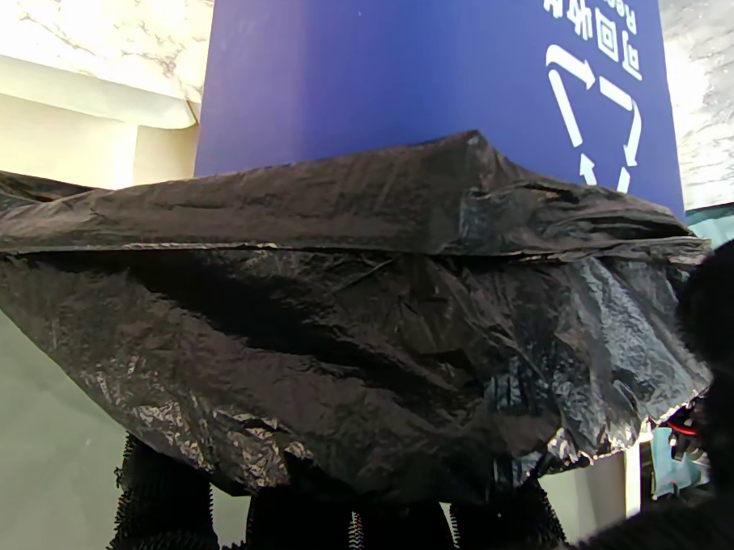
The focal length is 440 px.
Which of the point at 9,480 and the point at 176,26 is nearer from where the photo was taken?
the point at 176,26

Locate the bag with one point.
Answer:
(341, 319)

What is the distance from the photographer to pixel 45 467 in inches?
19.19

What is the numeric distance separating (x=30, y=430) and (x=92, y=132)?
1.106 feet

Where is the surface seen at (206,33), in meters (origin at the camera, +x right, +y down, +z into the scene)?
(-0.123, -0.186, 0.349)

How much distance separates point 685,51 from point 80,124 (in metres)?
0.62

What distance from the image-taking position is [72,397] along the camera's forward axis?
50.6cm

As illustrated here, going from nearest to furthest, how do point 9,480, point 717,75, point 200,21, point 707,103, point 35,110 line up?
point 200,21, point 717,75, point 707,103, point 9,480, point 35,110

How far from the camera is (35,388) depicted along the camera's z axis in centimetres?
48.6

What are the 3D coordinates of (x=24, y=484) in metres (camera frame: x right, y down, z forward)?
(-0.353, 0.217, 0.475)

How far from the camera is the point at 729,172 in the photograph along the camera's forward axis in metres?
0.62

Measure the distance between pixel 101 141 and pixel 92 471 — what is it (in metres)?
0.38

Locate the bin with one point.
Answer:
(406, 69)

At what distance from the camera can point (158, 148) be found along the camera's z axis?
583 mm

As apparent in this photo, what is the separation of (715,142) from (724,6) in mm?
290

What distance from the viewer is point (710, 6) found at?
0.960 ft

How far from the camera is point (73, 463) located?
50.3 cm

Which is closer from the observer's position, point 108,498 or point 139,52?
point 139,52

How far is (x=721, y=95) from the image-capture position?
1.331 ft
